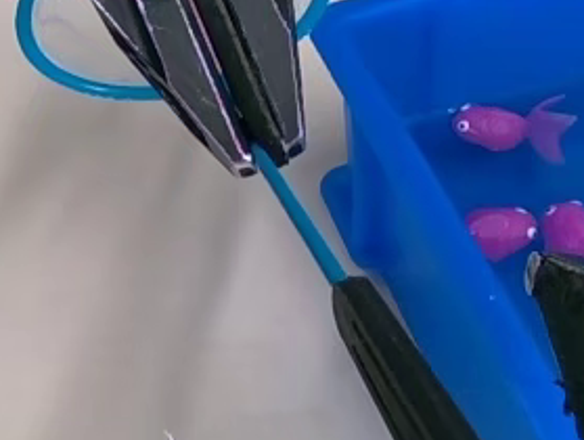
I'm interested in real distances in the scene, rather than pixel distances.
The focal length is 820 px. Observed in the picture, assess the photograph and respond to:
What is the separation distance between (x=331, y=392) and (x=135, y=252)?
0.299 ft

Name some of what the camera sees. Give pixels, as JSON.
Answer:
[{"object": "blue hoop", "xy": [76, 55]}]

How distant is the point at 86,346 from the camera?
276 millimetres

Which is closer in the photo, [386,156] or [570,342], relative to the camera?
[570,342]

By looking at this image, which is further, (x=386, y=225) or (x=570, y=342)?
(x=386, y=225)

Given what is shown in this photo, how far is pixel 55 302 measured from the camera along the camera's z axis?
288 millimetres

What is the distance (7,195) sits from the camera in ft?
1.056

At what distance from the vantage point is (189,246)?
0.299m

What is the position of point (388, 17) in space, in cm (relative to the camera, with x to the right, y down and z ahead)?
(2.8, -5.9, 24.6)

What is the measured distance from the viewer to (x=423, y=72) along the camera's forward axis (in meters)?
0.267

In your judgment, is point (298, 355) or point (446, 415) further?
point (298, 355)

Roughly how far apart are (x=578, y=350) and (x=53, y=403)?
20.6cm

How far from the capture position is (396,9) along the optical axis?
0.805 ft

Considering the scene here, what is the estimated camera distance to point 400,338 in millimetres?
86

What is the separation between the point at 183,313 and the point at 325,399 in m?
0.058

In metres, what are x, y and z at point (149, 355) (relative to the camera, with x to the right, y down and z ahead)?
(-0.048, 0.045, 0.272)

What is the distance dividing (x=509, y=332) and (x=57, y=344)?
0.527 ft

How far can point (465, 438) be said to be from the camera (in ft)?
0.242
